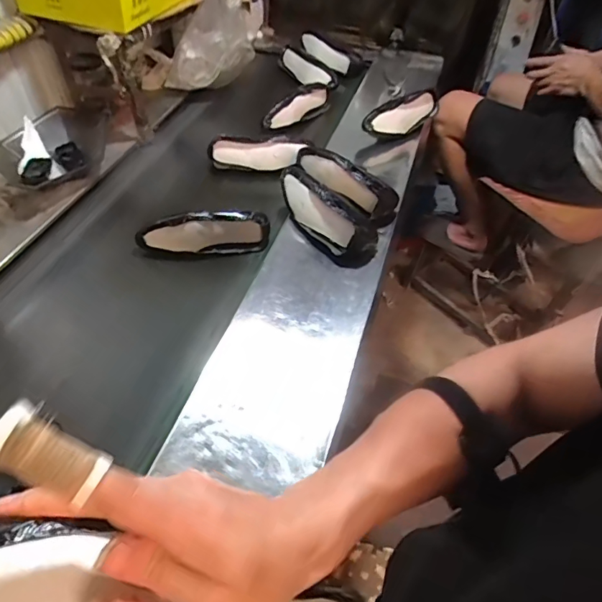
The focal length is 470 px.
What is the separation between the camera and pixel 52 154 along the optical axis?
3.739 ft

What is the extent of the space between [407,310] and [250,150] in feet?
3.293

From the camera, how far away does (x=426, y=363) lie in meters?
1.807

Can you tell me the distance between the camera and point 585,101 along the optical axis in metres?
1.113

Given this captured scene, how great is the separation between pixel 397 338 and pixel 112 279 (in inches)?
45.84

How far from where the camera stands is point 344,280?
969 mm

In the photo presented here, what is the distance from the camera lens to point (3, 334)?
0.951 m

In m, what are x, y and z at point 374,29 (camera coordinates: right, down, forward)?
(0.267, -0.985, 1.688)

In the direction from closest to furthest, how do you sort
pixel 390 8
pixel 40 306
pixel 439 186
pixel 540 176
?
pixel 40 306 < pixel 540 176 < pixel 390 8 < pixel 439 186

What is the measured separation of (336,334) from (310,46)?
3.467 ft

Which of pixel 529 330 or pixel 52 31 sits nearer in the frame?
pixel 52 31

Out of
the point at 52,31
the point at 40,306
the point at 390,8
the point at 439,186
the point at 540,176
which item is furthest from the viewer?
the point at 439,186

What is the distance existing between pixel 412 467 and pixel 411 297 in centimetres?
164.7

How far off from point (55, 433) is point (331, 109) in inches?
55.33

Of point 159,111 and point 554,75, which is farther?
point 159,111

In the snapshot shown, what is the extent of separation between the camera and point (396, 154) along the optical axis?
1.228m

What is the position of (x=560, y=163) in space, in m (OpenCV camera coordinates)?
(0.663, -0.351, 1.190)

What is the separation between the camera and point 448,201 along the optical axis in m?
1.872

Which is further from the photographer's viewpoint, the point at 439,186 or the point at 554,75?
the point at 439,186

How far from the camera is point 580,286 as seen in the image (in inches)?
60.18

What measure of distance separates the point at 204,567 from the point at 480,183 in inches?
51.36

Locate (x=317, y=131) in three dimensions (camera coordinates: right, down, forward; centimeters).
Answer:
(5.2, -52.5, 144.6)

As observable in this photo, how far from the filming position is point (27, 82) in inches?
43.68
